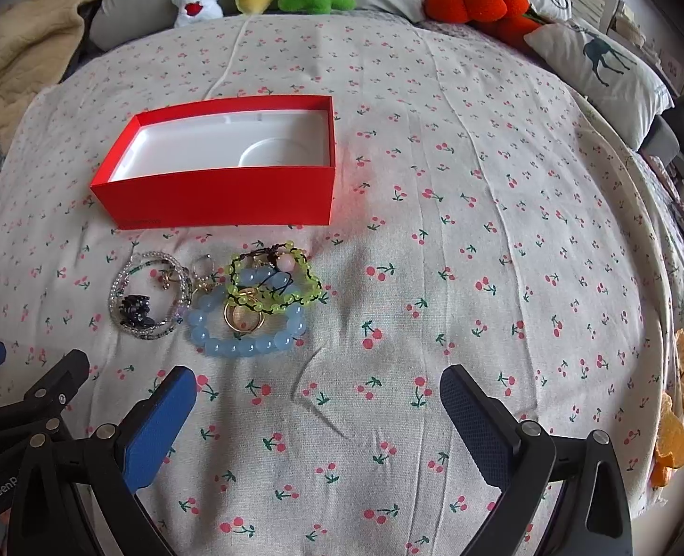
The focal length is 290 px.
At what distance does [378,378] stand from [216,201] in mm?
154

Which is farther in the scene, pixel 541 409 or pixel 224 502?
pixel 541 409

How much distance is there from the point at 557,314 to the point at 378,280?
0.515 feet

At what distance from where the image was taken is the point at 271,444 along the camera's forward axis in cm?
13.3

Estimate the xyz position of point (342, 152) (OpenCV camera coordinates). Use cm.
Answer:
(0.1, -11.4, 24.6)

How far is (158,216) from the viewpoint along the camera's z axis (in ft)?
0.60

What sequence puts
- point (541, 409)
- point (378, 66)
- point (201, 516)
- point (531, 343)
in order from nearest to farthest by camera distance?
point (201, 516)
point (541, 409)
point (531, 343)
point (378, 66)

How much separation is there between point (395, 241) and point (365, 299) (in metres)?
0.05

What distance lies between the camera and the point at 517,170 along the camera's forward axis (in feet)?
0.85

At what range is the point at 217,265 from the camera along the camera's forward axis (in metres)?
0.19

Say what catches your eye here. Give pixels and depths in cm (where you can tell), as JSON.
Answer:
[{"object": "deer-print pillow", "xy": [603, 70]}, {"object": "open red box", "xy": [221, 193], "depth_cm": 17.2}, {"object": "small black clip", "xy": [136, 307], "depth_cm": 15.3}, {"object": "yellow-green bead bracelet", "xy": [302, 291]}, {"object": "blue bead bracelet", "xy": [245, 345]}, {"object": "clear beaded bracelet", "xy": [118, 291]}]

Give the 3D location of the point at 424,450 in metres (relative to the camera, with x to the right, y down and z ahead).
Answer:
(0.047, 0.095, 0.136)

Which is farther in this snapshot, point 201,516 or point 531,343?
point 531,343

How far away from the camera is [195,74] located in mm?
302

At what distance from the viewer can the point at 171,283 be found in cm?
17.8

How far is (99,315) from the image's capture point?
6.21 inches

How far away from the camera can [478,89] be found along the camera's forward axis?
13.12 inches

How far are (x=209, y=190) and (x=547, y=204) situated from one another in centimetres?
31.3
